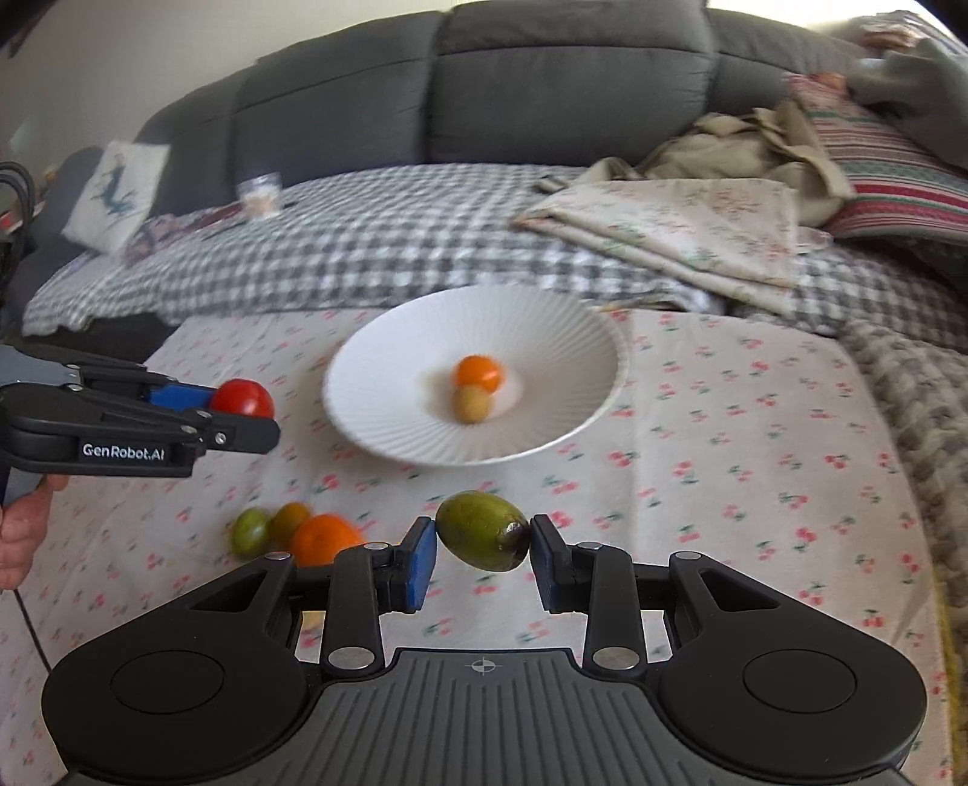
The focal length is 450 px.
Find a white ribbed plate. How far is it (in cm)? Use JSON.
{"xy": [388, 389], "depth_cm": 33.4}
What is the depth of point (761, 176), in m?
0.46
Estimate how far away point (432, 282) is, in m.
0.45
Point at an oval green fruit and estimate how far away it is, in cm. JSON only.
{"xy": [478, 528], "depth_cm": 13.3}
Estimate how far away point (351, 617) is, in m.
0.07
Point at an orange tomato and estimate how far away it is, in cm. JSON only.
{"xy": [482, 372], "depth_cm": 32.0}
